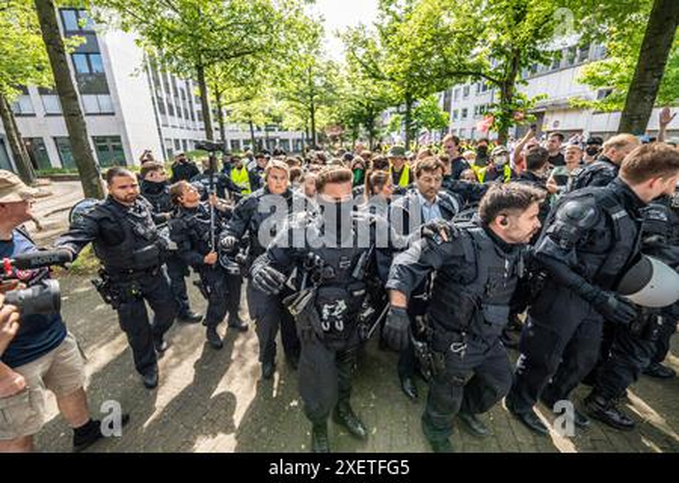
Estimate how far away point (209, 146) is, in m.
4.242
